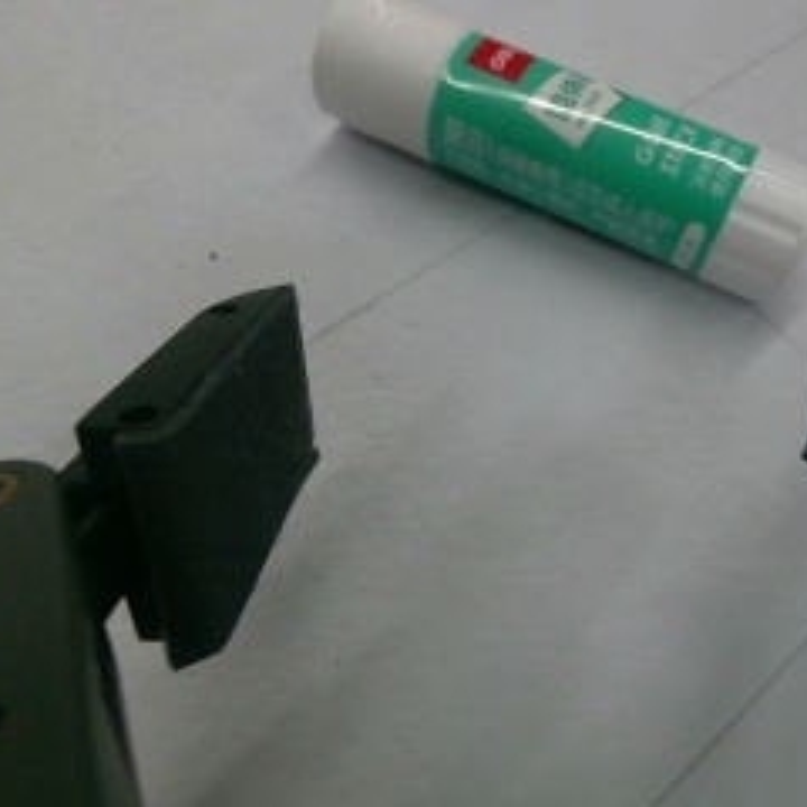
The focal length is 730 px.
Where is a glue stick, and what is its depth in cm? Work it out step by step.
Location: (502, 116)
Edges: (535, 203), (589, 76)
Size in pixels = sqrt((589 - 535)^2 + (203 - 76)^2) = 138 px
Real size ≈ 2.4 cm
Distance = focal length * real size / size in pixels = 730 * 2.4 / 138 = 12.7 cm
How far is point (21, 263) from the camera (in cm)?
13.5
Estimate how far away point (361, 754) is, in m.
0.104
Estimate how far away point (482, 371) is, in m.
0.131
